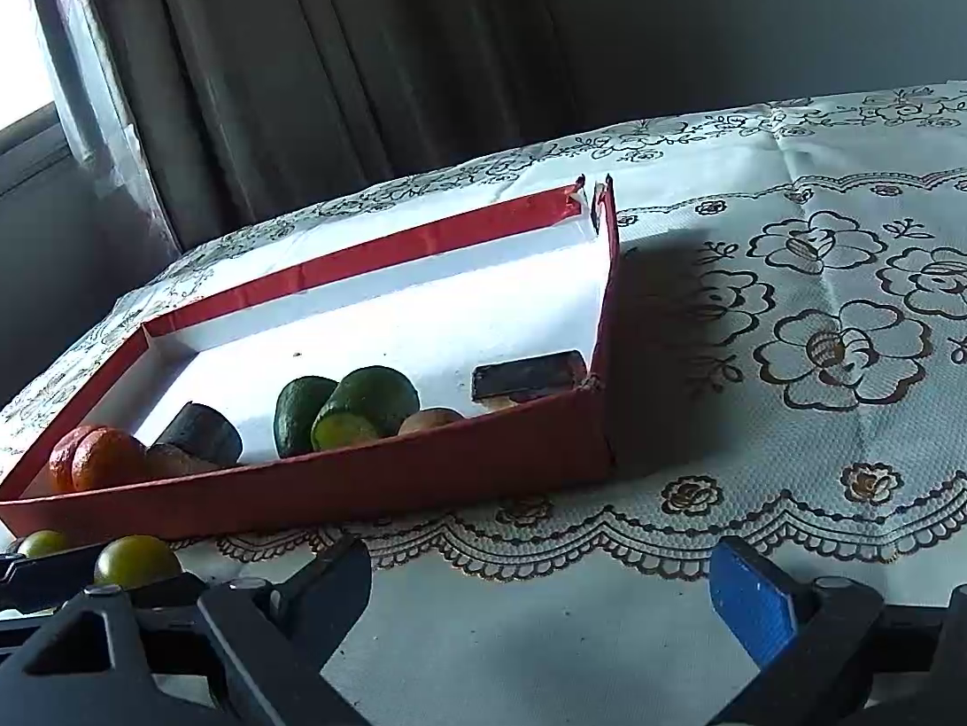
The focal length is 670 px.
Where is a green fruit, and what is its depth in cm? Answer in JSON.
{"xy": [367, 408], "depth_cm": 22.5}
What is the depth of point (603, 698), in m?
0.14
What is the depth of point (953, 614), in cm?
7.6
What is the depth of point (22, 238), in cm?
73.5
